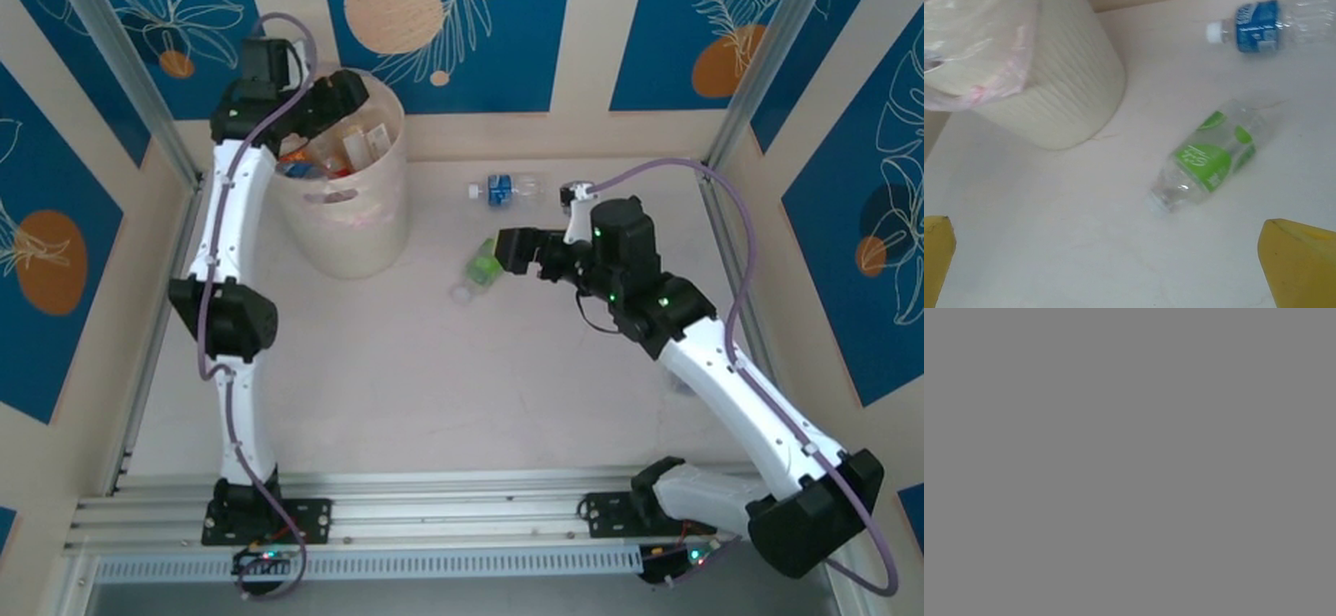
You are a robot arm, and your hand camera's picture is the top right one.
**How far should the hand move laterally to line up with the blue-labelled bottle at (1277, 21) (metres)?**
right 0.209 metres

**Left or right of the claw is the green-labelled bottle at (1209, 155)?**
right

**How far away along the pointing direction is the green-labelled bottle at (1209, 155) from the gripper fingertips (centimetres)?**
21.3 centimetres

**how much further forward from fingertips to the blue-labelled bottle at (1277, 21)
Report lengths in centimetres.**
32.3 centimetres

